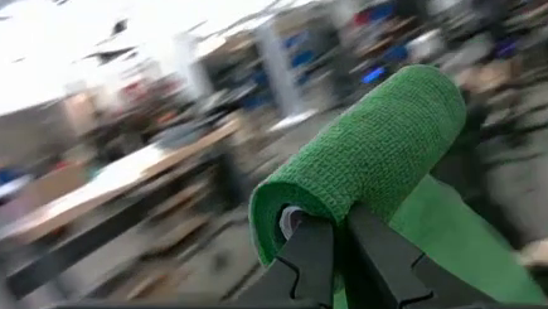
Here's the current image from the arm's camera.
- What's the depth to point <233, 269>?
(A) 9.5 ft (B) 15.1 ft (C) 6.0 ft
- A
- What's the depth of point <161, 283> in this frame?
(A) 22.6 ft (B) 12.5 ft (C) 7.0 ft
- C
- Distance of point <163, 100> from the lens?
(A) 27.8 ft (B) 14.5 ft (C) 7.6 ft
- B
- Which is nearer in depth, point <48, 1> or point <237, 254>?
(A) point <237, 254> (B) point <48, 1>
- A
- Can you estimate how far point <161, 283> is from point <233, 269>?
(A) 4.3 ft (B) 6.6 ft (C) 2.8 ft (D) 10.2 ft
- C
- Give an estimate of the distance between point <48, 1> and point <184, 220>.
(A) 9.2 ft (B) 32.7 ft (C) 4.8 ft (D) 17.3 ft
- A
